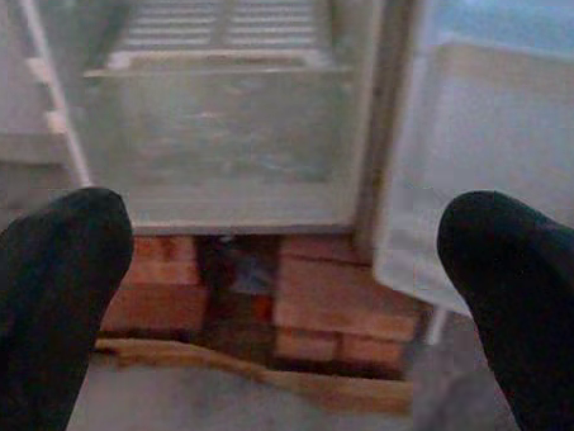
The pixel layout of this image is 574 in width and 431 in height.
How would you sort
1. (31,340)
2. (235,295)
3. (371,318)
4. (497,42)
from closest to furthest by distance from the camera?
1. (31,340)
2. (497,42)
3. (371,318)
4. (235,295)

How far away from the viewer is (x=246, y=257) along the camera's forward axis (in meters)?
1.087

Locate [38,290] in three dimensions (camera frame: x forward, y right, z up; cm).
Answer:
(6.5, -3.2, -1.0)

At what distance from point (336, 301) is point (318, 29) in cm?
40.4

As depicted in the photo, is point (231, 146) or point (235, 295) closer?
point (231, 146)

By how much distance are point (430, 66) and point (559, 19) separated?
0.115m

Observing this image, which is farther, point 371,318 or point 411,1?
point 371,318

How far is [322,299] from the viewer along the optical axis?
2.605 feet

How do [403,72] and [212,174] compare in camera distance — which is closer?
[403,72]

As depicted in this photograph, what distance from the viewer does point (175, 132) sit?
833 millimetres

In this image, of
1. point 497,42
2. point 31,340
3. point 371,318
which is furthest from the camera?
point 371,318

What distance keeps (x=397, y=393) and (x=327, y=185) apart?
355 millimetres

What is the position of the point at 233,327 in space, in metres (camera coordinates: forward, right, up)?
(0.970, -0.101, -0.210)

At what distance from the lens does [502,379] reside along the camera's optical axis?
89mm

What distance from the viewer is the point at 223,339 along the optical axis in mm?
952

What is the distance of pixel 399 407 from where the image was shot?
34.17 inches

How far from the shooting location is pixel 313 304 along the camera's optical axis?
78.8cm

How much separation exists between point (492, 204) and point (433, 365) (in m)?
0.902

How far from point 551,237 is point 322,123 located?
0.755m

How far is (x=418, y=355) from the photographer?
94.0cm

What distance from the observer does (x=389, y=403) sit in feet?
2.837

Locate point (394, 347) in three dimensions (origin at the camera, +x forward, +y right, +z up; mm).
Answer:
(828, 167, -207)

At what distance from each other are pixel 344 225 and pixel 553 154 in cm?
34.9
